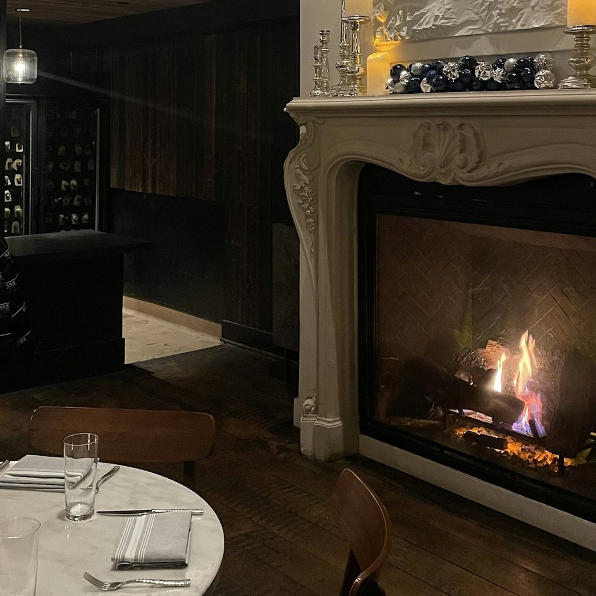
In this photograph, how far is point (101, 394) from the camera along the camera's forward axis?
5330 mm

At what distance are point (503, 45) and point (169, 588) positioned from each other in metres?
2.53

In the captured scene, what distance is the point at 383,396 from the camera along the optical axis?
431 centimetres

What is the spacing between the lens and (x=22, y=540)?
4.93ft

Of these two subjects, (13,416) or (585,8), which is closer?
(585,8)

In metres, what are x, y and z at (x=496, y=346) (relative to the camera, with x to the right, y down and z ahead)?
(0.84, 0.20, 3.79)

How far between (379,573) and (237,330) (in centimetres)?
493

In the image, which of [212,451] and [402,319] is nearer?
[212,451]

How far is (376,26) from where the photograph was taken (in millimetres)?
3987

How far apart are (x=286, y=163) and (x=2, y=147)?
7.80 feet

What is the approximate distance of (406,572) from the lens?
10.6 ft

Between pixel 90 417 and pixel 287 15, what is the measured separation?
372cm

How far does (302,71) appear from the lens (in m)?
4.43

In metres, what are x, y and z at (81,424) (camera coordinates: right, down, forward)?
(-0.63, 0.37, 2.64)

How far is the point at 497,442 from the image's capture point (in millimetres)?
3808

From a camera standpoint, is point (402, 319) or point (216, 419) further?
point (216, 419)

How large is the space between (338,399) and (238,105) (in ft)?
9.11

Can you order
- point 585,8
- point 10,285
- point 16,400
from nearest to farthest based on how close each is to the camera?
point 585,8 → point 10,285 → point 16,400

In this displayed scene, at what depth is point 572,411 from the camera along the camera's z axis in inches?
138

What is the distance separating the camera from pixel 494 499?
3.75 m

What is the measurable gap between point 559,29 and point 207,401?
296 centimetres

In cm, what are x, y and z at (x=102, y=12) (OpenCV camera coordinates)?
(-156, -228, 714)

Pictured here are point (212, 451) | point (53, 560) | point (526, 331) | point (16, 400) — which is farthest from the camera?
point (16, 400)
